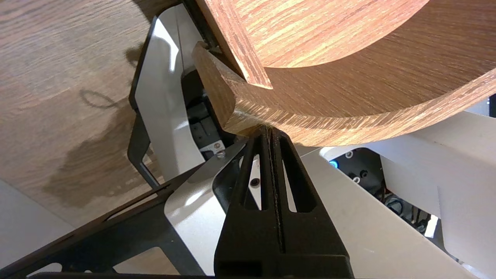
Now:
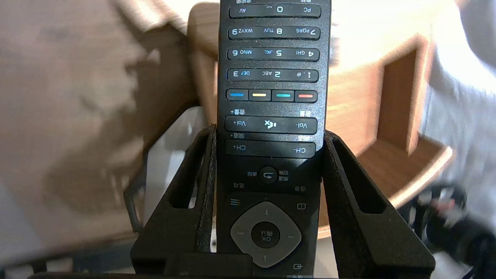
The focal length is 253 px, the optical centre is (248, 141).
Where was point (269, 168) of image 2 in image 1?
moved
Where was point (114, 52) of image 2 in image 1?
out of view
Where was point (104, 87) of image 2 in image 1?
[50, 31]
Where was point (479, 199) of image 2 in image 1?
out of view
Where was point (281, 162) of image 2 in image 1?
moved
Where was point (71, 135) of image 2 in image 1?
[44, 106]
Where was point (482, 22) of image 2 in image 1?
out of view
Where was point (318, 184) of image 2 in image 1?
on the gripper
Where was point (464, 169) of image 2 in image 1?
out of view
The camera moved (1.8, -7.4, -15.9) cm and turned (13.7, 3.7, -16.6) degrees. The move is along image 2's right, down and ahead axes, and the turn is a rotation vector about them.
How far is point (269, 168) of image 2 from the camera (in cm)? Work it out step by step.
Same point in image 1: it moved, so can't triangulate
Depth ≈ 9.7 cm
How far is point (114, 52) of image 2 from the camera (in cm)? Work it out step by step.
Same point in image 1: out of view, so can't triangulate
Depth ≈ 73.8 cm
